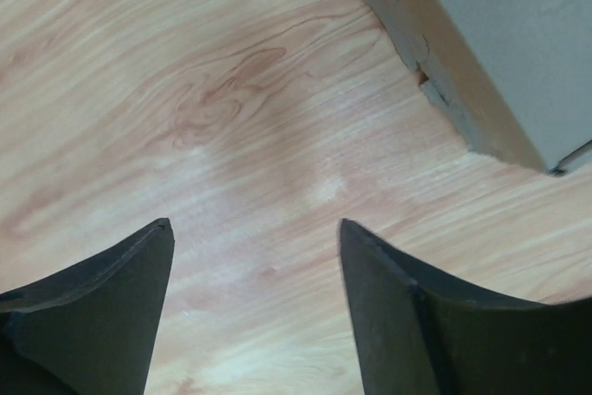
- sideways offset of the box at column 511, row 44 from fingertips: 10.3 cm to the right.
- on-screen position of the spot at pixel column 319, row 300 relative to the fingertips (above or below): Below.
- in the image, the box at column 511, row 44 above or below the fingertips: Above.
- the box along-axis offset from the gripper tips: 4.9 cm.
